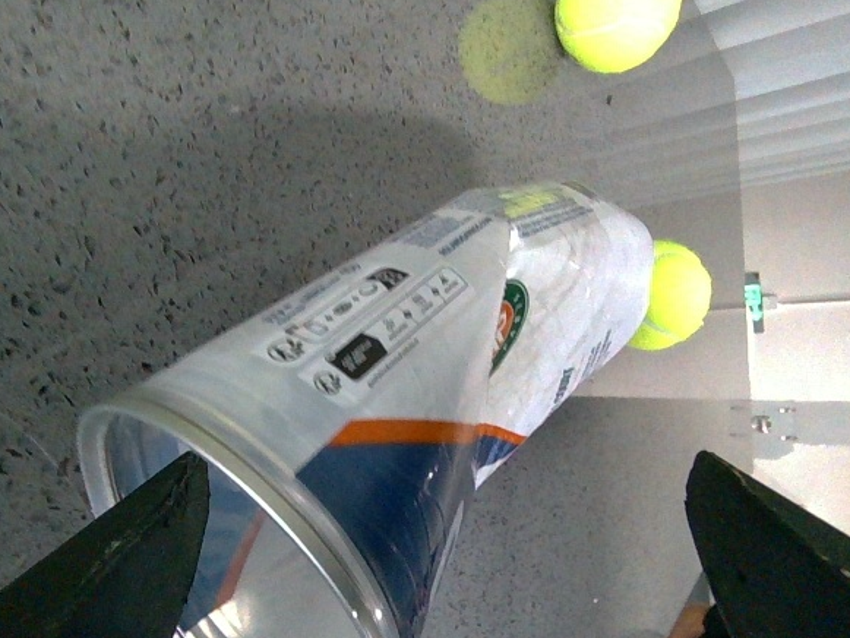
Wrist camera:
Prompt: Report fingertip-to-can range.
Response: 2.0 centimetres

